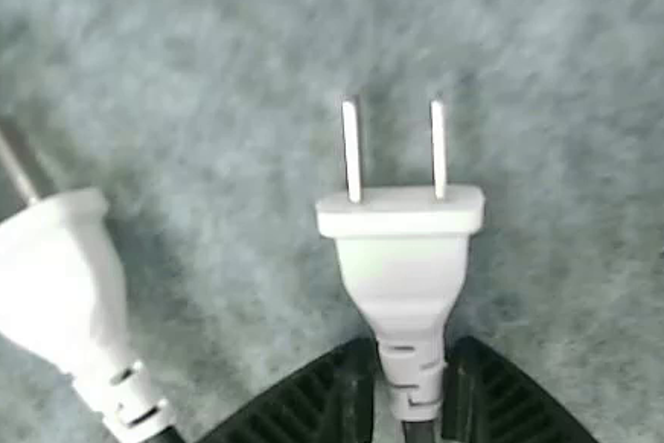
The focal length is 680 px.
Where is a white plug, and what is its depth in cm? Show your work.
Pixel: (401, 236)
Edge pixels: (336, 242), (465, 270)
Size in pixels = √((465 − 336)² + (270 − 242)²) = 132 px
Real size ≈ 2.0 cm
Depth = focal length × real size / size in pixels = 680 × 2.0 / 132 = 10.3 cm
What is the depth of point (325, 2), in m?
0.10
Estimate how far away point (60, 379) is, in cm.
11.9
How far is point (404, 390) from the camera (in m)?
0.12
